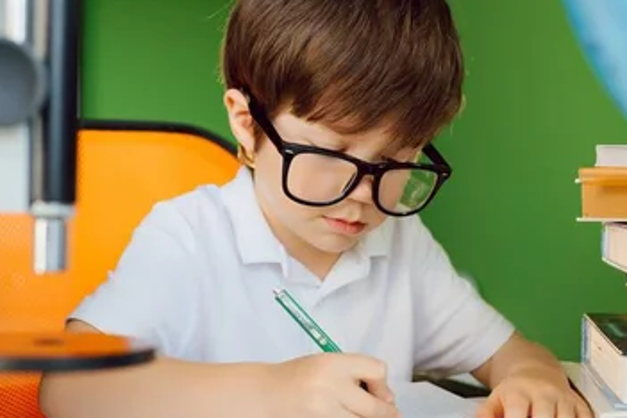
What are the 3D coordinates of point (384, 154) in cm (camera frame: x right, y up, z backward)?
(6, 5, -91)

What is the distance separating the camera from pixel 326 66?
3.00 feet

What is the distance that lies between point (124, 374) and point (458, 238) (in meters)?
1.18

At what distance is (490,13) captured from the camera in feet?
5.50

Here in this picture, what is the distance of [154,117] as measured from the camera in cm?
333

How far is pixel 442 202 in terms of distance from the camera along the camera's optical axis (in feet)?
6.59

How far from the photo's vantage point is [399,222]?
1124 millimetres

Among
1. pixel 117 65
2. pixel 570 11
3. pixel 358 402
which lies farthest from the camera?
pixel 117 65

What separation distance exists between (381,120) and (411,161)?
0.06 m

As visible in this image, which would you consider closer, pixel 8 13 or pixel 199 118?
pixel 8 13

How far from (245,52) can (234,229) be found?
6.8 inches

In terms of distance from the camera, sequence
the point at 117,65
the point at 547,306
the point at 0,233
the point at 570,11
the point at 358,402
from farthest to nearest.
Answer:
the point at 117,65 > the point at 547,306 > the point at 0,233 > the point at 358,402 > the point at 570,11

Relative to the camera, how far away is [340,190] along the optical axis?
901 mm

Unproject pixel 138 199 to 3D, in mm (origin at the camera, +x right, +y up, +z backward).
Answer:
(-182, 10, -1093)

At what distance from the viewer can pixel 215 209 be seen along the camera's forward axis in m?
1.04

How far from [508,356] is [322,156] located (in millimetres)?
294

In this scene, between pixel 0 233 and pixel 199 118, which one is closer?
pixel 0 233

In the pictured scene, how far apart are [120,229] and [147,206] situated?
4cm

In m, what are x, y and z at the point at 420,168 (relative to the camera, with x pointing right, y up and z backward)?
(0.09, 0.03, -0.89)

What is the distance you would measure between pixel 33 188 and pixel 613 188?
447 mm

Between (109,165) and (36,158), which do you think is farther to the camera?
(109,165)

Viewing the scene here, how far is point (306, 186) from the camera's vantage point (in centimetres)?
91

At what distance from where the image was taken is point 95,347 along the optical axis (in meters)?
0.42
